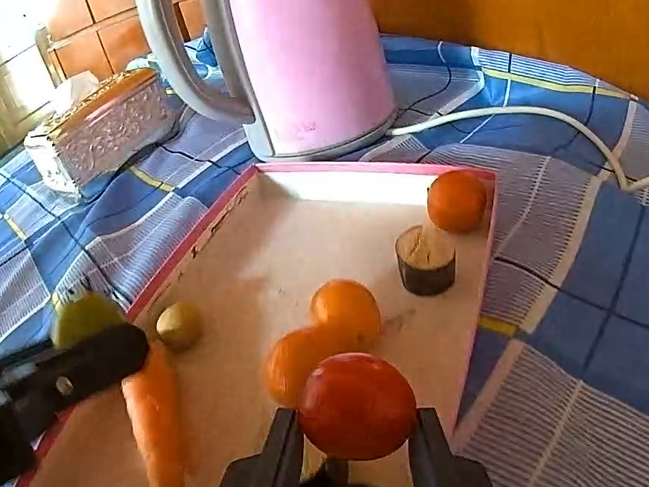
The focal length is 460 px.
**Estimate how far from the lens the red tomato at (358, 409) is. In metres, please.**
0.107

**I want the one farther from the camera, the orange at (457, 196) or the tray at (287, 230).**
tray

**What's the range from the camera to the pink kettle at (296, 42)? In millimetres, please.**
306

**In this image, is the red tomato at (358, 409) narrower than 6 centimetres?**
yep

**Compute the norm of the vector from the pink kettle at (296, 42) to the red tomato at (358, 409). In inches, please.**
11.8

